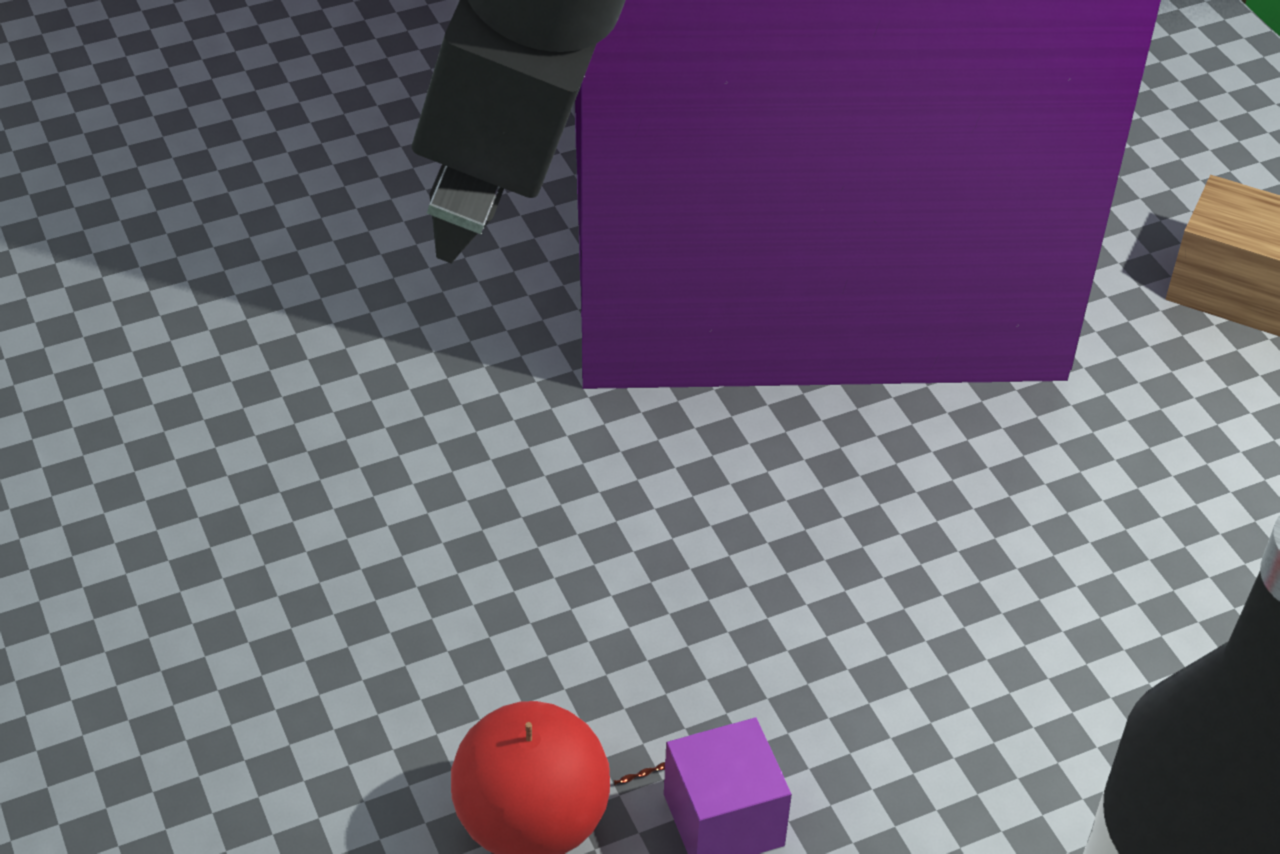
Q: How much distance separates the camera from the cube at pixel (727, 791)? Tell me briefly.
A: 86.4cm, roughly.
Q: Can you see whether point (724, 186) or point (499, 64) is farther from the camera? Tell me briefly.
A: It's point (724, 186).
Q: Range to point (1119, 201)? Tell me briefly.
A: 118.3cm.
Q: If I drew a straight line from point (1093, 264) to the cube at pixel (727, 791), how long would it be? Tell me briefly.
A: Around 33.6cm, point to point.
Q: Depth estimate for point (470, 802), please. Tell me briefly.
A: Estimated at 85.3cm.
